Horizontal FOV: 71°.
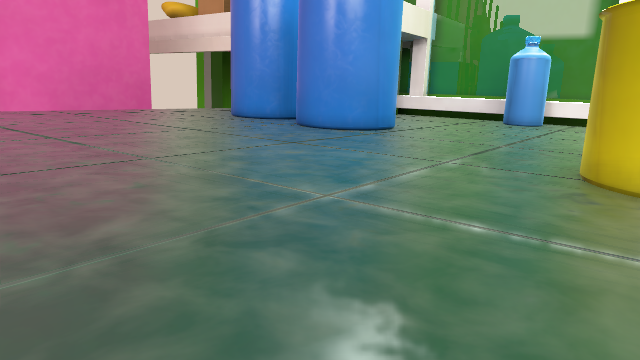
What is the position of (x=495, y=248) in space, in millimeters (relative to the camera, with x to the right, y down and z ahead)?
(111, 43, 282)

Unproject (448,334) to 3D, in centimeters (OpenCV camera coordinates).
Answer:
(5.2, 6.2, 17.9)

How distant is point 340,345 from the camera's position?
0.169 metres

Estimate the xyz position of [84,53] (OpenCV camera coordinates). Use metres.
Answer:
(-0.810, -0.435, 1.538)

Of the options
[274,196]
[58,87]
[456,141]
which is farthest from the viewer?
[58,87]

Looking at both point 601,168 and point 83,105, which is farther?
point 83,105

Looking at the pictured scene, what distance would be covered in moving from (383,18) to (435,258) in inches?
34.30

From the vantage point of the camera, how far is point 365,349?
167 mm

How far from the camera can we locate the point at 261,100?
1.320 metres

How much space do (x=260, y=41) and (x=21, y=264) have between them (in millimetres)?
1144

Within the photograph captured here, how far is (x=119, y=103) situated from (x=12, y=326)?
5.415 feet

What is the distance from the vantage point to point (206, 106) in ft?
8.163

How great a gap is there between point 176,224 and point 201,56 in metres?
2.522

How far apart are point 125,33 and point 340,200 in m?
1.553

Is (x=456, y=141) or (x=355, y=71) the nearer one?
(x=456, y=141)

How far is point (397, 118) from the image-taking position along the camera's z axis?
1616mm

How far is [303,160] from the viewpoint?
600 millimetres

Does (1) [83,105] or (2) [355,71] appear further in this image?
(1) [83,105]

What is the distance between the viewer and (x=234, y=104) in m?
1.377

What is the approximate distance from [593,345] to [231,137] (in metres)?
0.731

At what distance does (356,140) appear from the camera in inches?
33.91

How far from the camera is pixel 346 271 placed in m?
0.238

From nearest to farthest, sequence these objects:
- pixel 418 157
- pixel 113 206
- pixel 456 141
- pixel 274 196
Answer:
1. pixel 113 206
2. pixel 274 196
3. pixel 418 157
4. pixel 456 141
